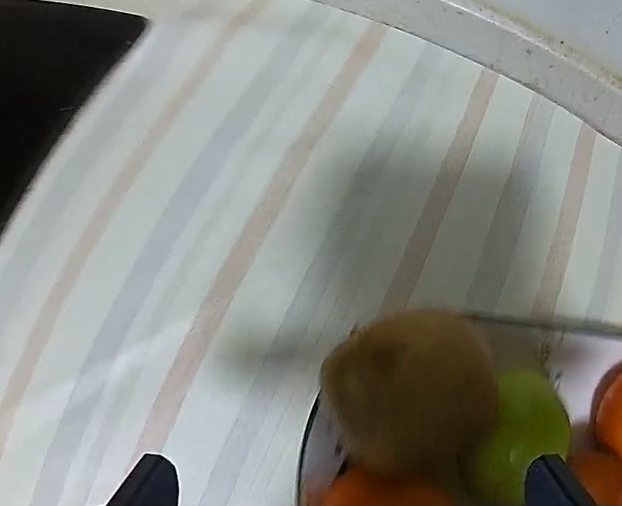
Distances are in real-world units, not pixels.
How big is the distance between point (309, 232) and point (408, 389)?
0.406 feet

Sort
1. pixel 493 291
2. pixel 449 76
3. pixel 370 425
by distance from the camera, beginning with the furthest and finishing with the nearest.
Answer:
pixel 449 76
pixel 493 291
pixel 370 425

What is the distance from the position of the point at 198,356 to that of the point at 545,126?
0.855 ft

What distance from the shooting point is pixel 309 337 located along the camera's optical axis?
0.23 m

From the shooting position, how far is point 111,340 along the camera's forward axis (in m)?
0.23

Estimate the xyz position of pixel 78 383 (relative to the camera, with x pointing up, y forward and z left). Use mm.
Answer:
(-63, 220, 123)

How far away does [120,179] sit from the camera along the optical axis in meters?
0.26

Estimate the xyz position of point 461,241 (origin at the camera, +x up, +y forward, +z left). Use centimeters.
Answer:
(0.8, 25.4, -8.3)

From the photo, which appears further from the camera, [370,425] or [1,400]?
[1,400]

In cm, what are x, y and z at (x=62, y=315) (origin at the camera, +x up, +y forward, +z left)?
(-2.9, 23.1, 13.6)

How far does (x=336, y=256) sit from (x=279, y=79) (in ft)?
0.40

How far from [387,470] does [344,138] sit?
7.33 inches

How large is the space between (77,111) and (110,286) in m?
0.13

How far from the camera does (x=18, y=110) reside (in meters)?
0.27

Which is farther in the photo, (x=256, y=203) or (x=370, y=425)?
(x=256, y=203)

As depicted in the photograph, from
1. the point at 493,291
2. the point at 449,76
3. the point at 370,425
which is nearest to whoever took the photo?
the point at 370,425

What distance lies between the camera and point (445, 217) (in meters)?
0.26

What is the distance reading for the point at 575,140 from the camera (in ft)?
0.93

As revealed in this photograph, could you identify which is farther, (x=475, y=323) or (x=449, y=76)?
(x=449, y=76)

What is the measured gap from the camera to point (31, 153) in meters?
0.26

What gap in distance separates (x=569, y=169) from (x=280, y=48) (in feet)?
0.67

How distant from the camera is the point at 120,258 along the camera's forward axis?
24.3cm

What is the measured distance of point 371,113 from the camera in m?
0.28
